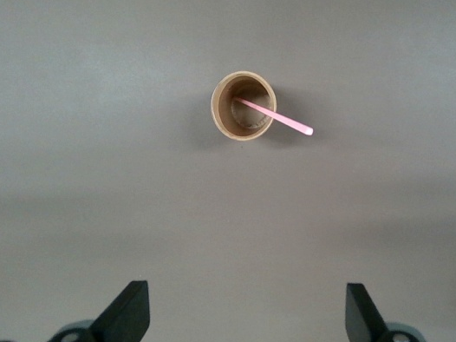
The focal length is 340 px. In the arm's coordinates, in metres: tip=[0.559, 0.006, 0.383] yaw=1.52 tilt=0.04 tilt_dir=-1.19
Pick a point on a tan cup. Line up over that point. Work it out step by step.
Tan cup: pixel (242, 106)
Where the gripper would land: (272, 173)
Offset right in the image ≈ -0.046 m
Offset up in the image ≈ 0.107 m
Image right, in the arm's axes = (cos(yaw), sin(yaw)) = (cos(1.52), sin(1.52)) = (0.051, 0.999)
Image up, in the arm's axes = (-sin(yaw), cos(yaw)) = (-0.999, 0.051)
Move = offset right * image right + offset up * image up = -0.046 * (0.051, 0.999) + 0.107 * (-0.999, 0.051) = (-0.109, -0.040) m
New position = tip + move = (0.559, 0.006) + (-0.109, -0.040) = (0.450, -0.034) m
Distance to move = sqrt((-0.109)^2 + (-0.040)^2) = 0.116 m
Lined up before the move (within 0.02 m)? 0.116 >= 0.02, so no
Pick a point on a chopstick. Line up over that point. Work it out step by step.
Chopstick: pixel (279, 118)
Where the gripper would land: (272, 173)
Offset right in the image ≈ 0.013 m
Offset up in the image ≈ 0.086 m
Image right, in the arm's axes = (cos(yaw), sin(yaw)) = (cos(1.52), sin(1.52)) = (0.051, 0.999)
Image up, in the arm's axes = (-sin(yaw), cos(yaw)) = (-0.999, 0.051)
Move = offset right * image right + offset up * image up = 0.013 * (0.051, 0.999) + 0.086 * (-0.999, 0.051) = (-0.085, 0.017) m
New position = tip + move = (0.559, 0.006) + (-0.085, 0.017) = (0.474, 0.023) m
Distance to move = sqrt((-0.085)^2 + 0.017^2) = 0.087 m
Lined up before the move (within 0.02 m)? 0.087 >= 0.02, so no
